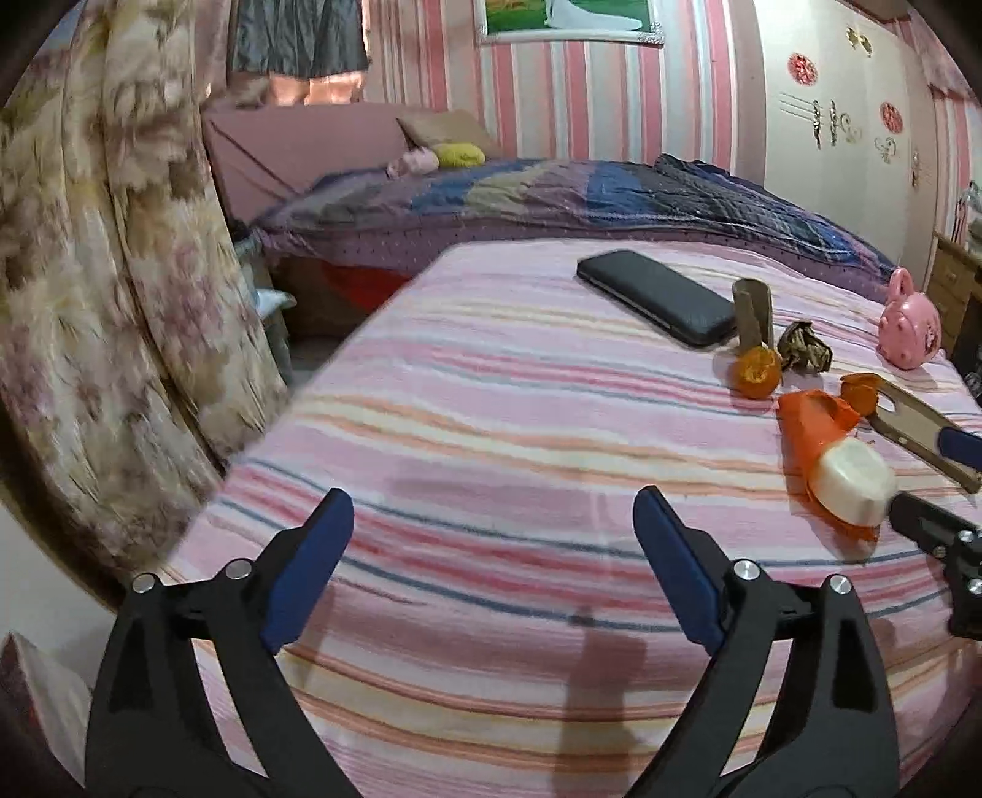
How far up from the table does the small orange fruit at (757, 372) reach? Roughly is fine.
21 mm
